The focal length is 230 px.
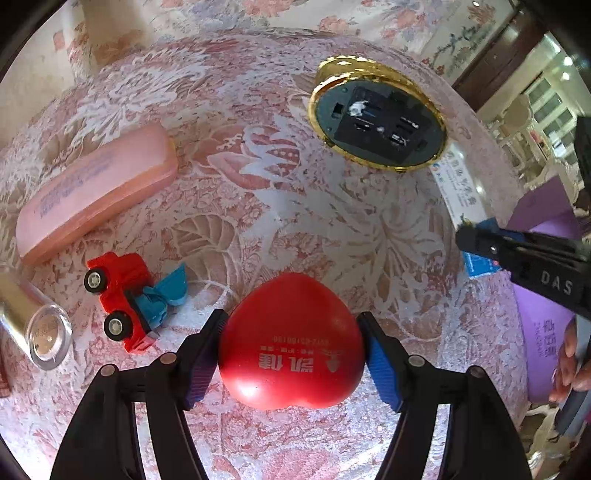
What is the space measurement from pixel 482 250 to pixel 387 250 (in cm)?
7.1

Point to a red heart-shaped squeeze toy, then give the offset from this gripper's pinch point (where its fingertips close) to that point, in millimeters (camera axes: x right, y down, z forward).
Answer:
(291, 343), offset (0, -1, -50)

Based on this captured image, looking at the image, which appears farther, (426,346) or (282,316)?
(426,346)

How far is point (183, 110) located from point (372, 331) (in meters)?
0.212

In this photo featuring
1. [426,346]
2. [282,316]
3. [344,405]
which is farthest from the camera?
[426,346]

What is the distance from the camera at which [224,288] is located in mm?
120

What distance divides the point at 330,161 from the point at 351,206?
0.040 m

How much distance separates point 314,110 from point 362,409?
0.638 feet

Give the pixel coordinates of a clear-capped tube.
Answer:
(33,317)

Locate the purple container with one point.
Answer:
(543, 332)

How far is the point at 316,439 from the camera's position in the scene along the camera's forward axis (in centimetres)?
10.1

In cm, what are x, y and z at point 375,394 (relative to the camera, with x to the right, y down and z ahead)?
(5.2, 8.8, 11.5)

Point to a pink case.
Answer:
(96,192)

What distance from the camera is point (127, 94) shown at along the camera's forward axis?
0.488 ft

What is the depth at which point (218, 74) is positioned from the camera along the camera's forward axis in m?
0.175

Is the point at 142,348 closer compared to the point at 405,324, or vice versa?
the point at 142,348

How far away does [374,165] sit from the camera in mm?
161

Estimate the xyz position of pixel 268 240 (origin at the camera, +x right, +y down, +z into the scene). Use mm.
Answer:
(-14, -8, 132)

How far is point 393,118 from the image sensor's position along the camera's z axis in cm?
11.9

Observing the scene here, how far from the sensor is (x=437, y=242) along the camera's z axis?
0.160 m

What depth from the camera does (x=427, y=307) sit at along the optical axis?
5.52 inches
